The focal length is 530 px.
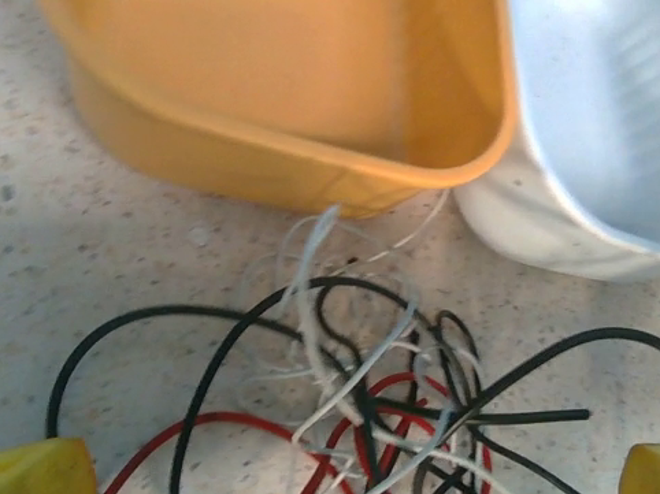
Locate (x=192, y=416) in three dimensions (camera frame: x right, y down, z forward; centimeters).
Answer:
(-4.6, 5.7, 17.7)

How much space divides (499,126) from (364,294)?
0.08 m

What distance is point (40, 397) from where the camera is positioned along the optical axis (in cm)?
16.4

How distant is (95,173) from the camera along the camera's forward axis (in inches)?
7.67

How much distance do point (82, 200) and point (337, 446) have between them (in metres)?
0.13

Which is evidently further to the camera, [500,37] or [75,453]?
[500,37]

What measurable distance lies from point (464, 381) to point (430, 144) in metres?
0.10

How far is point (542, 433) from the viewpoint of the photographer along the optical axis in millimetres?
237

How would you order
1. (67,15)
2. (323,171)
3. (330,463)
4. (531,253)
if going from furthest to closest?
(531,253), (330,463), (323,171), (67,15)

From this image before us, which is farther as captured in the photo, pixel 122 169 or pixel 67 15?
pixel 122 169

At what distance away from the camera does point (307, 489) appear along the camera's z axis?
0.19 metres

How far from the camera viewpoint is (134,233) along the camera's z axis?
19.3 cm

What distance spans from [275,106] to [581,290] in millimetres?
184

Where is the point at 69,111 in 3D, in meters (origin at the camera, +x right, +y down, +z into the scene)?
(-0.095, -0.049, 0.199)

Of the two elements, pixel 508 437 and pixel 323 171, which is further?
pixel 508 437

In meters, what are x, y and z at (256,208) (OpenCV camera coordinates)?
(-0.029, -0.015, 0.216)

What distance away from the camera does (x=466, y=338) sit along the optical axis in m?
0.24

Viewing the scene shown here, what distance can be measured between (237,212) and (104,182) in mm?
49

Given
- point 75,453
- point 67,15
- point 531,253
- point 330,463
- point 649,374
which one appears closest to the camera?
point 75,453

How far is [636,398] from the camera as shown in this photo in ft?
0.88

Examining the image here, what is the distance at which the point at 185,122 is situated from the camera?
143 millimetres

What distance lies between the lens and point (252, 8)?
24.6 centimetres

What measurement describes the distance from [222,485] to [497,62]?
0.609 ft
